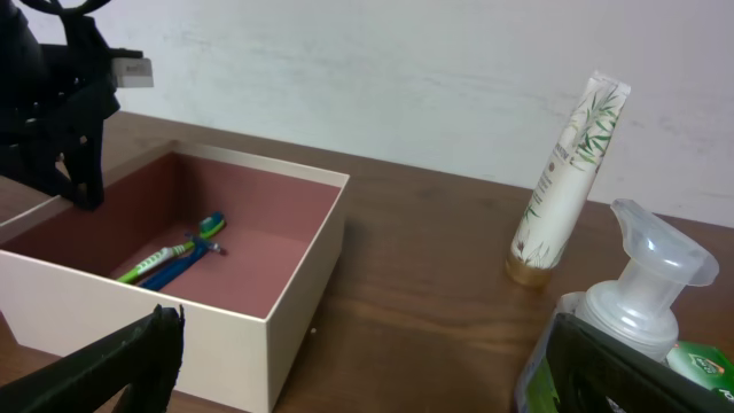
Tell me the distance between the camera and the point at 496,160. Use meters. 0.575 meters
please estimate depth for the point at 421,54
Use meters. 0.522 meters
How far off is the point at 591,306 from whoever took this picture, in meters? 0.193 meters
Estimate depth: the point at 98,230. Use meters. 0.299 meters
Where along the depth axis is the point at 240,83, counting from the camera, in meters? 0.596 meters
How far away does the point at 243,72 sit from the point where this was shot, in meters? 0.587 meters
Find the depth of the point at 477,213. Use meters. 0.502 meters
